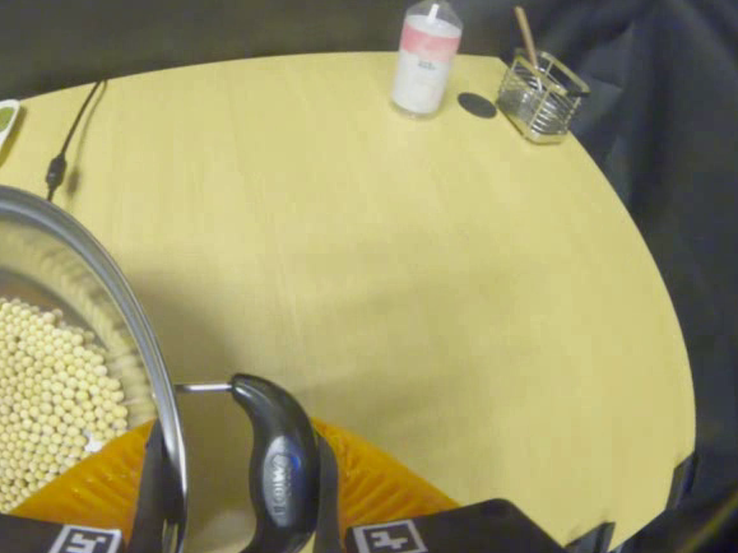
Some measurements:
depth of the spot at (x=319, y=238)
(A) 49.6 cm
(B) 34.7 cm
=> B
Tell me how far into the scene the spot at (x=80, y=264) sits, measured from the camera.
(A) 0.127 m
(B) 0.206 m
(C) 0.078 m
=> A
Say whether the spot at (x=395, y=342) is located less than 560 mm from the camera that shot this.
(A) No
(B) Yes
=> B
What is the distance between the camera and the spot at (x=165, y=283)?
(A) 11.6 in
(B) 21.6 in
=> A
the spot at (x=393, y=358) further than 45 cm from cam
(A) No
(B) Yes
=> A
